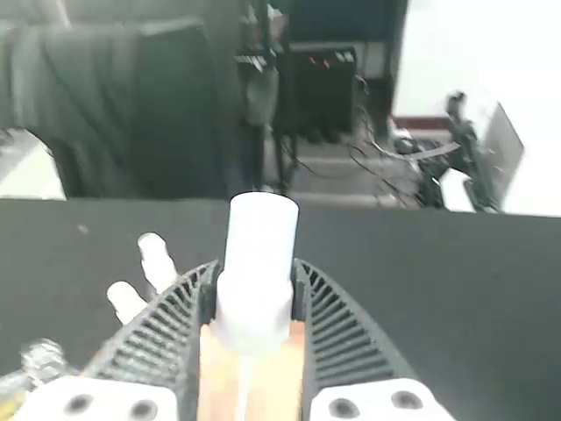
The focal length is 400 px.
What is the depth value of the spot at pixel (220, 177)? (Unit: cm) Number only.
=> 77.1
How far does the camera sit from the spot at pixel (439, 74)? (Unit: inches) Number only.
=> 60.8
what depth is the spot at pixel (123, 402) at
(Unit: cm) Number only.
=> 7.3
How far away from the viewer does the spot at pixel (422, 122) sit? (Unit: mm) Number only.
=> 1716
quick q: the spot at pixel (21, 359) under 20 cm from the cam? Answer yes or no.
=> No.
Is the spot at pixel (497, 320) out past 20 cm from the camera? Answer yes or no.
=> Yes.
